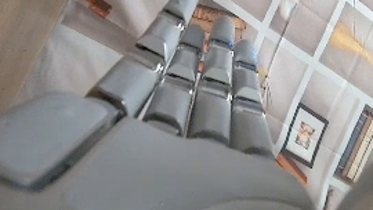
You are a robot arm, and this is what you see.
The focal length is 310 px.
Operator: Is the spot at (370,3) at a shallower depth than the spot at (25,44)? Reply YES or NO.
Robot: NO.
Operator: What distance is the spot at (40,73) from the camera at in centimeters? Roughly is fine. Leave out the unit.
Robot: 57
Operator: How far off is the spot at (25,44) from the spot at (208,7) in centimeters? Roughly is fine. Leave out the unit.
Robot: 31
Operator: Would the spot at (315,160) be more than 100 cm from the camera in this shot? Reply YES or NO.
Robot: NO.
Operator: What depth would a depth sensor at the camera report for the spot at (208,7) in centimeters? Roughly is fine. Leave out the unit.
Robot: 59
Operator: What's the depth of the spot at (262,43) in this frame in centimeters? Roughly is fine. Leave out the unit.
Robot: 62
Operator: What depth does the camera see the spot at (306,140) at in centimeters? Roughly is fine. Leave out the unit.
Robot: 68
